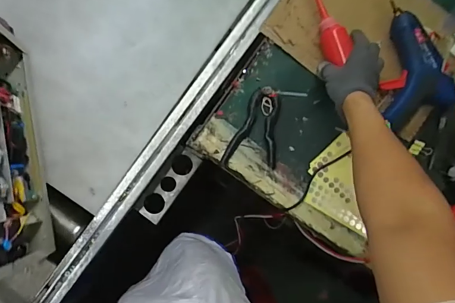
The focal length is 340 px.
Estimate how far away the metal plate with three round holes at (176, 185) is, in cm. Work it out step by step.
Edge pixels: (192, 152), (145, 218)
Physical size across the view ≈ 15.3 cm
Size in the image = √((192 - 145)² + (218 - 152)²) = 81 px
Depth = focal length · physical size / size in the image = 340 · 15.3 / 81 = 64.2 cm
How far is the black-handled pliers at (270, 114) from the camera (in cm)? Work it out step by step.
Edge pixels: (270, 87), (270, 169)
Physical size across the view ≈ 14.1 cm
Size in the image = 169 - 87 = 82 px
Depth = focal length · physical size / size in the image = 340 · 14.1 / 82 = 58.5 cm
